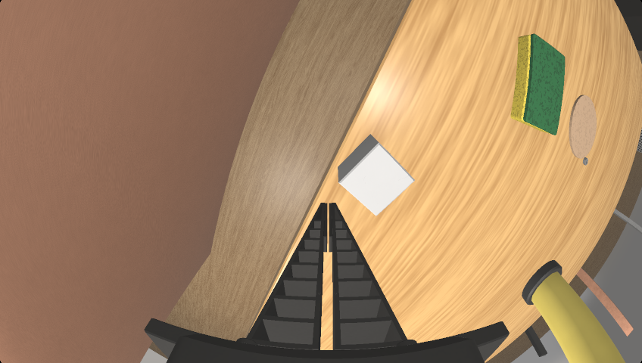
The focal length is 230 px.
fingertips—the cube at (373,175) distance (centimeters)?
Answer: 4.1
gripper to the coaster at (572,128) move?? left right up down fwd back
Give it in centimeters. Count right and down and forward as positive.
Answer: 30.6, -7.3, 5.1
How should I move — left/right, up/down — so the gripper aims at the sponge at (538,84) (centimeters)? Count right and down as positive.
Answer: 19.3, -10.3
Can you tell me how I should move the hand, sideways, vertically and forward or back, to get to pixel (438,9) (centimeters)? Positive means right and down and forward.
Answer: 9.4, -15.5, 5.9
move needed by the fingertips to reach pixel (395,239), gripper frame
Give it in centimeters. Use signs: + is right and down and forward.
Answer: 6.9, 6.6, 6.1
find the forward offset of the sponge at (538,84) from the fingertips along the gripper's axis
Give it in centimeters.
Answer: 3.1
